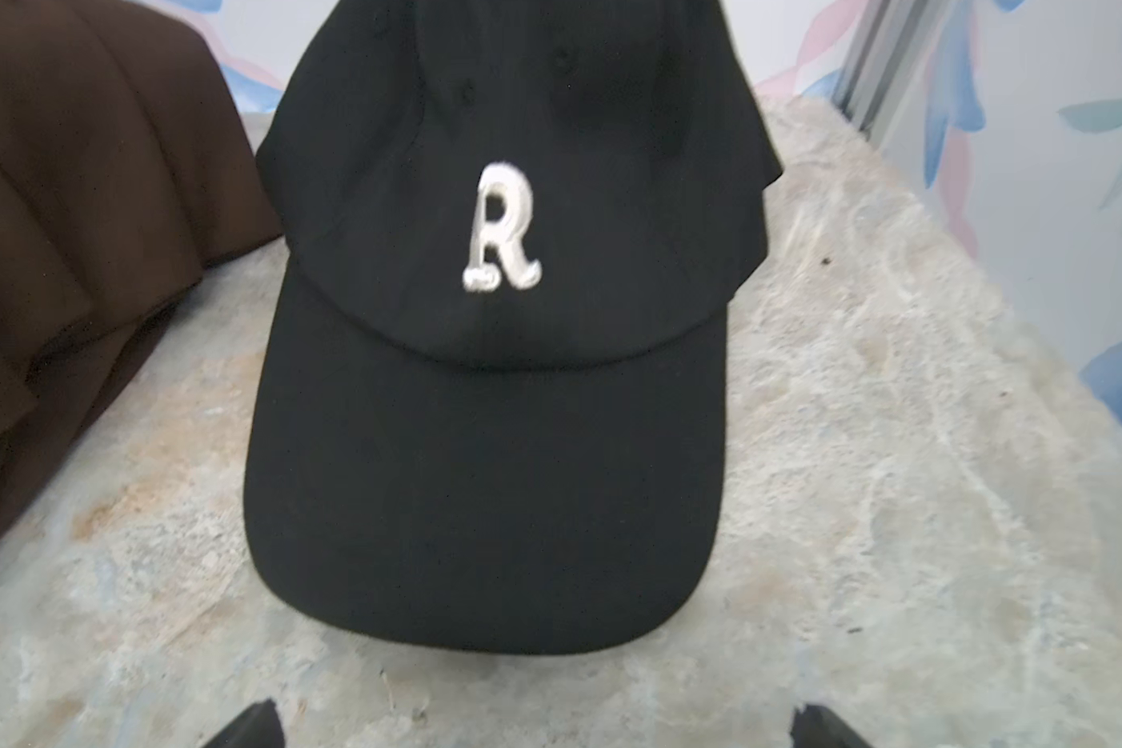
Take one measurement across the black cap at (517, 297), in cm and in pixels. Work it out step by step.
True size ≈ 17.5 cm
Opposite edges: (282, 288), (725, 306)
Apparent size = √((725 − 282)² + (306 − 288)²) = 443 px
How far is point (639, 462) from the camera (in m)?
0.176
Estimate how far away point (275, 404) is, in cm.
19.2
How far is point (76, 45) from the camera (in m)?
0.196
